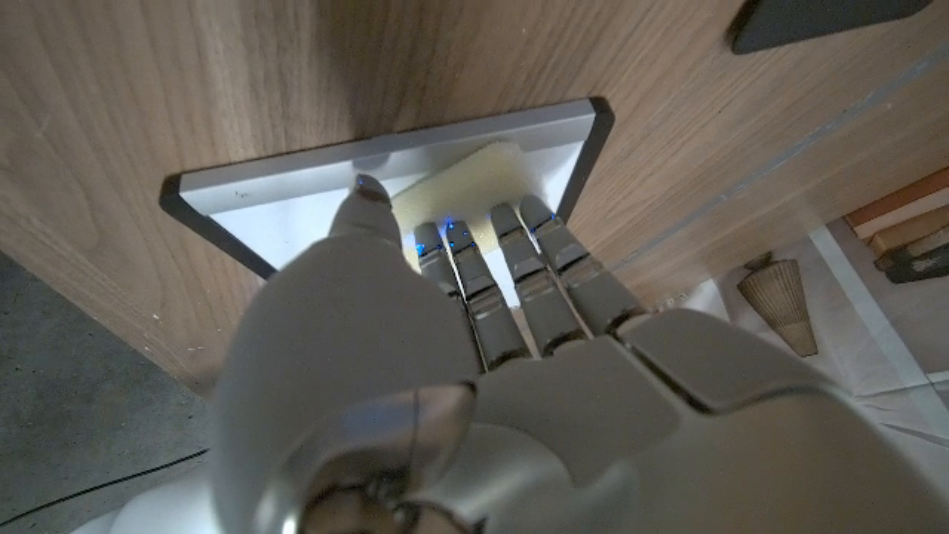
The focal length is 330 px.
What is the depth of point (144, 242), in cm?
17.8
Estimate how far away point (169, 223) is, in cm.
17.1
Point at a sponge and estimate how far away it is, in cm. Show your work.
Location: (490, 178)
Edge pixels: (449, 168), (491, 248)
Apparent size = √((491 − 449)² + (248 − 168)²) = 90 px
Real size ≈ 3.9 cm
Depth = focal length × real size ÷ apparent size = 330 × 3.9 ÷ 90 = 14.3 cm
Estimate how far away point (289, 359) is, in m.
0.046
